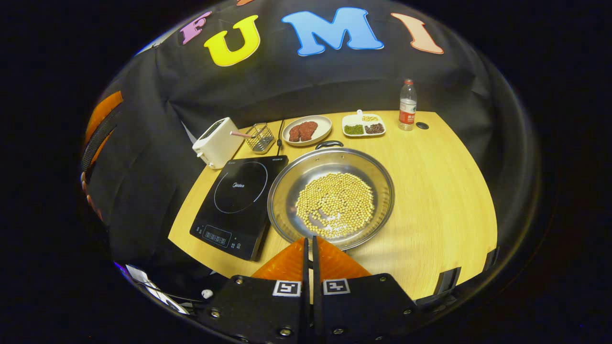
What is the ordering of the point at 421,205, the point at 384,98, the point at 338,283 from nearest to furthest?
1. the point at 338,283
2. the point at 421,205
3. the point at 384,98

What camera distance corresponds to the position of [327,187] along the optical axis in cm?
37.0

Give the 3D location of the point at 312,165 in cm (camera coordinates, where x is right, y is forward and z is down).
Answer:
(1.4, 39.8, -3.1)

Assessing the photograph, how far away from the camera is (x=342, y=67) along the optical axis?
453 mm

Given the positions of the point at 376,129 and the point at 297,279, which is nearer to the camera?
the point at 297,279

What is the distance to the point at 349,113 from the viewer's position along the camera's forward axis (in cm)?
63.1

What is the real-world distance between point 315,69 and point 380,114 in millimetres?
356

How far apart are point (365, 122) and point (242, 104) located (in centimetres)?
59.6

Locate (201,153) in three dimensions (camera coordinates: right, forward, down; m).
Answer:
(-0.415, 0.490, -0.099)

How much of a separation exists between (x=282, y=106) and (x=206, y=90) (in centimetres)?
45.7

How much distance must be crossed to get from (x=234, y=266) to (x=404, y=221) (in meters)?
0.432

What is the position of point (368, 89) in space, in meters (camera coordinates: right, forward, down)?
(0.260, 0.516, -0.419)

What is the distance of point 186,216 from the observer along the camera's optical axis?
46.5 centimetres

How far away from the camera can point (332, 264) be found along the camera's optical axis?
90 millimetres

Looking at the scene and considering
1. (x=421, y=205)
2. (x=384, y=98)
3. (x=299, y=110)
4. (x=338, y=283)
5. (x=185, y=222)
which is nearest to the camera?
(x=338, y=283)

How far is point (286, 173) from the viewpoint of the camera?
14.78 inches

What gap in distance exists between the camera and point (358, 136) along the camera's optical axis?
517 millimetres

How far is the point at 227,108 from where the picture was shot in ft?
2.198

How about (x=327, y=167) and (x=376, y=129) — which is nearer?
(x=327, y=167)

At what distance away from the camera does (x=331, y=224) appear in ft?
1.020

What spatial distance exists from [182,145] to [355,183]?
103.8cm

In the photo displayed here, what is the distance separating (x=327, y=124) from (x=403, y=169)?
1.199 feet

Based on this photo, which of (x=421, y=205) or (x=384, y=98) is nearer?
(x=421, y=205)
